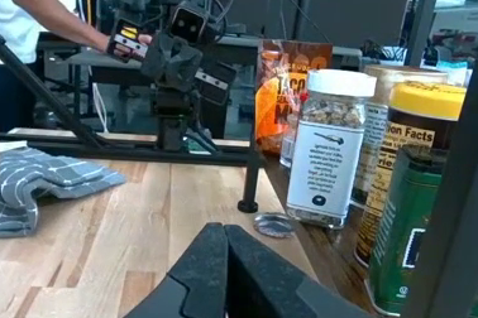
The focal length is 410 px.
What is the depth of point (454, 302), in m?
0.167
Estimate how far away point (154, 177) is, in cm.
68.8
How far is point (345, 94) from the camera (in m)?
0.263
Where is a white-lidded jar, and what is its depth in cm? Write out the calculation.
Location: (339, 88)
Edge pixels: (311, 222), (344, 70)
Apparent size = sqrt((344 - 311)**2 + (222 - 70)**2) = 156 px
Actual size ~ 10.8 cm
Distance = focal length * actual size / apparent size = 410 * 10.8 / 156 = 28.4 cm
